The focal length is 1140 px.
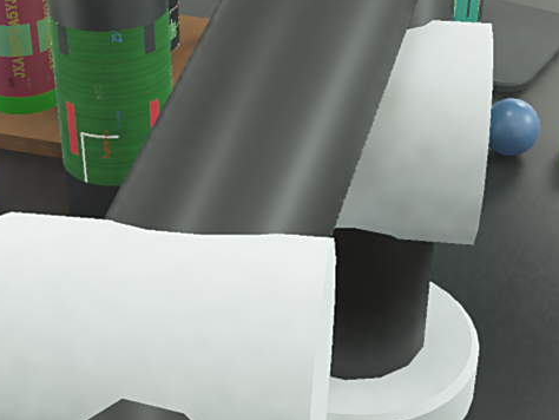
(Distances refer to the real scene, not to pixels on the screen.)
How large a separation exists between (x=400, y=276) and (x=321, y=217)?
0.15 m

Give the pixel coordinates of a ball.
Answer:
(513,126)

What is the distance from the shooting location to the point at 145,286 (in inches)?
14.08

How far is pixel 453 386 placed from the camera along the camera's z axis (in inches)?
23.41

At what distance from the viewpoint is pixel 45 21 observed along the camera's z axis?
850 millimetres

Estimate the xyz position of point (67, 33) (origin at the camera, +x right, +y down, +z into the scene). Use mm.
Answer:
(-129, -108, 690)

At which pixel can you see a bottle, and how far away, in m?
(11,0), 0.826 m

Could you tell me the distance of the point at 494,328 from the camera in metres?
0.69

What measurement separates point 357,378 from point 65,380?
27.2cm

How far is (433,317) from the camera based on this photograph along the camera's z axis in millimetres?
640

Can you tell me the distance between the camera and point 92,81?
0.70 metres

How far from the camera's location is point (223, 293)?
1.165 ft

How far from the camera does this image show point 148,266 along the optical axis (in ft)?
1.20

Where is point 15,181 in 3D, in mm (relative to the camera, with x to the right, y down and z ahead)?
(-191, -21, 822)

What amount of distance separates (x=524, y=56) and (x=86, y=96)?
1.429ft
